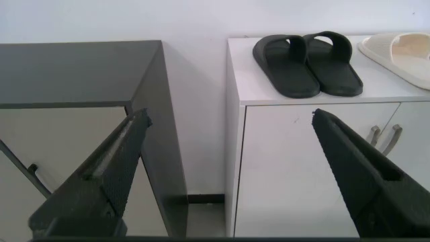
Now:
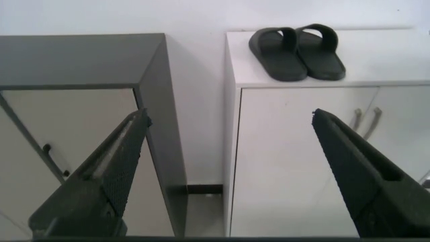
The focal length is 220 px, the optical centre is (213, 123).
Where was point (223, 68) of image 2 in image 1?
[225, 76]
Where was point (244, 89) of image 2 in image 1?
[249, 106]
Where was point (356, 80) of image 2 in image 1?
[375, 96]
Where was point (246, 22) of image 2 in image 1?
[250, 27]
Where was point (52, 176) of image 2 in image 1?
[38, 194]
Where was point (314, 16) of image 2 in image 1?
[323, 21]
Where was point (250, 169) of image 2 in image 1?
[254, 188]
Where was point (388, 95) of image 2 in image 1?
[409, 112]
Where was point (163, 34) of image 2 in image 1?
[160, 41]
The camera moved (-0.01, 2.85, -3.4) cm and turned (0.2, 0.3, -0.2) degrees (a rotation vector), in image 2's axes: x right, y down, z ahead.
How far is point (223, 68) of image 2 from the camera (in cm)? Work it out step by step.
In image 1: (225, 76)
Lens distortion: small
Corrected for the turn = (225, 76) rotated by (-0.2, -0.3, 0.2) degrees = (224, 77)
Disparity in y = 77 - 68 = 9 px, too small to triangulate
Depth by eye: about 54.9 cm
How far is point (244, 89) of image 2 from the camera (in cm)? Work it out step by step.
In image 1: (249, 106)
Lens distortion: small
Corrected for the turn = (249, 106) rotated by (-0.2, -0.3, 0.2) degrees = (248, 107)
Disparity in y = 107 - 89 = 18 px
Pixels from centre = 107 - 123 = -16 px
Depth = (focal length * move down - pixels from centre * move ahead) / disparity = (220 * 2.85 - (-16) * (-3.4)) / 18 = (627 - 54.4) / 18 = 572.6 / 18 = 31.8 cm
